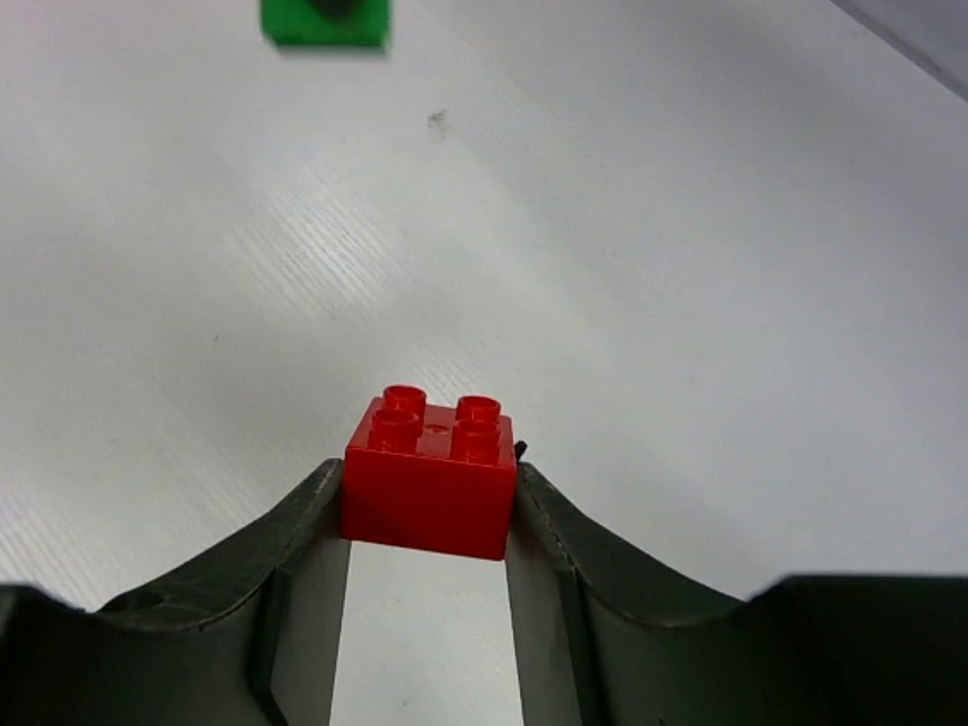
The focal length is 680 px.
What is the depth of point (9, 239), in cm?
35.6
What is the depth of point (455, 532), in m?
0.12
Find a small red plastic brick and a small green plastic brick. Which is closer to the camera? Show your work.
Small red plastic brick: pixel (428, 469), depth ≈ 12.2 cm
Small green plastic brick: pixel (290, 21), depth ≈ 14.9 cm
Comparison: 12.2 < 14.9
Closer: small red plastic brick
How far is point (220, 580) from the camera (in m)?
0.08
